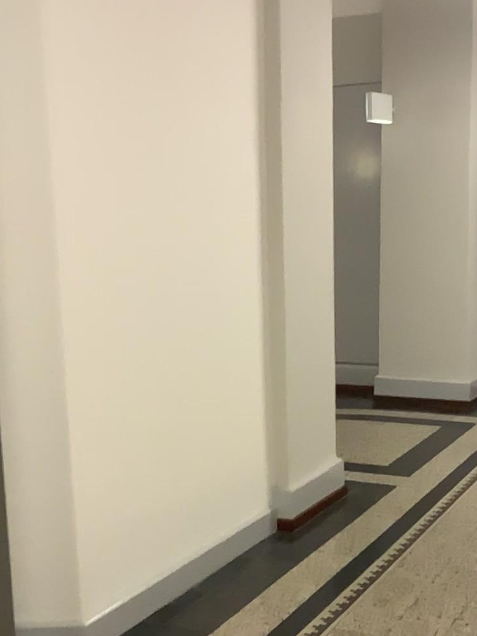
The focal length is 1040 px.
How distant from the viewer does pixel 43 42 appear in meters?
3.46

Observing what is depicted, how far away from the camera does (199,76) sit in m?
4.32

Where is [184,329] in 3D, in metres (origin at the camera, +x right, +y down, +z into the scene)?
(-0.22, 0.05, 4.27)

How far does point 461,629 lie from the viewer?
368 centimetres

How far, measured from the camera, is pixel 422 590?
13.3ft

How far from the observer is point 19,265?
353cm

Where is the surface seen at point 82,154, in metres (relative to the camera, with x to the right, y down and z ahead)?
(-0.52, -0.54, 3.55)

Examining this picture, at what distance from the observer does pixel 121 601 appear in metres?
3.86

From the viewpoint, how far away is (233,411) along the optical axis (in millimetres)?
4720

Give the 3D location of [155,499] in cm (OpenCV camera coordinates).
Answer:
(-33, 71, 406)

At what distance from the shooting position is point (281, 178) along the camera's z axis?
495 cm

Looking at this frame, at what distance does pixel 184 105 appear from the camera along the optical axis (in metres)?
4.21
